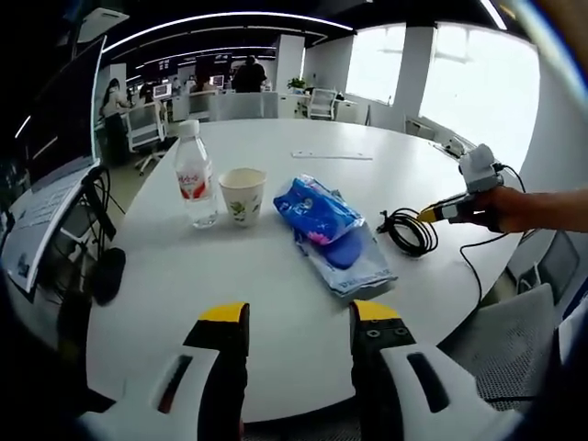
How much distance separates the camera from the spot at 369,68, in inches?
The depth is 116.4 in.
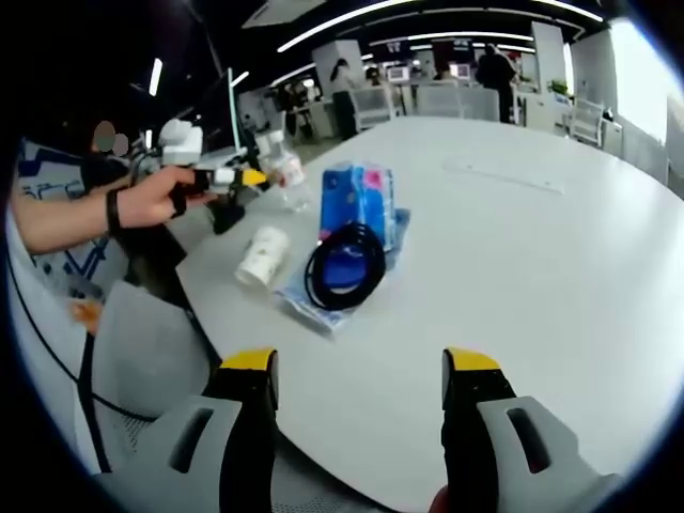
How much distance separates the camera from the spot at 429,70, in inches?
The depth is 96.6 in.
